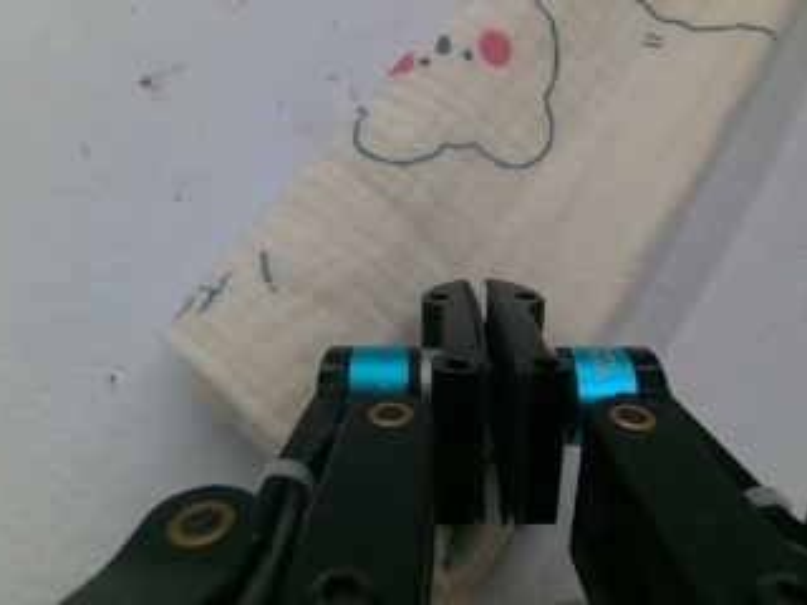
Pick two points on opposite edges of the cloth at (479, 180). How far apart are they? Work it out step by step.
Physical span ≈ 7.8 cm
Endpoints: (380, 91), (621, 306)
Apparent span = sqrt((621 - 380)^2 + (306 - 91)^2) = 323 px
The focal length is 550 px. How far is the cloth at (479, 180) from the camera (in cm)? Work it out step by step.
Distance from the camera = focal length * physical span / apparent span = 550 * 7.8 / 323 = 13.3 cm
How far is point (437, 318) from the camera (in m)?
0.094
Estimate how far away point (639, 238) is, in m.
0.129
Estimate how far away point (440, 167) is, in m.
0.124
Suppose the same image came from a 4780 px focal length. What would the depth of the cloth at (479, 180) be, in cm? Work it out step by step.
Distance from the camera = focal length * physical span / apparent span = 4780 * 7.8 / 323 = 115.4 cm
